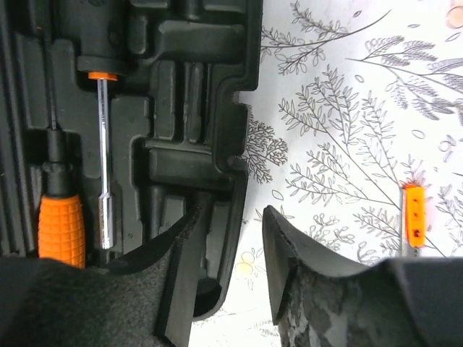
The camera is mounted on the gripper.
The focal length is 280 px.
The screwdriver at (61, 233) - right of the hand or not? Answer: no
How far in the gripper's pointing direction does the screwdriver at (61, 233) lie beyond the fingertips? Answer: 0.5 cm
